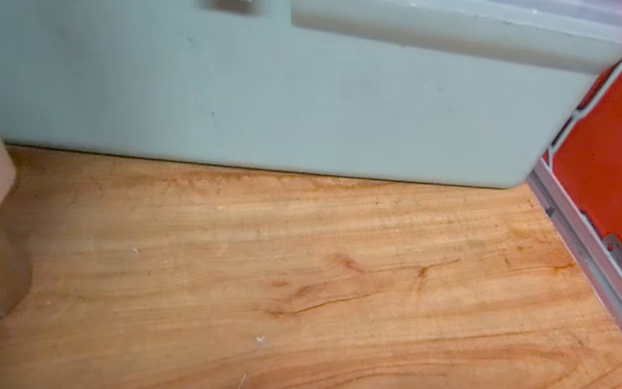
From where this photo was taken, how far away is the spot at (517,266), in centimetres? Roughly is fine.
24 centimetres
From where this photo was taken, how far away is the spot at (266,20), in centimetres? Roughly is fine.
20 centimetres
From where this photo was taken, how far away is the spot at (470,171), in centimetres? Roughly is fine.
27 centimetres
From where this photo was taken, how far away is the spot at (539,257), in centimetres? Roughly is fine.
25 centimetres
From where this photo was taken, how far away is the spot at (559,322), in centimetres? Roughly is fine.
22 centimetres
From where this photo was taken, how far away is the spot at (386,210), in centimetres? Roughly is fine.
27 centimetres
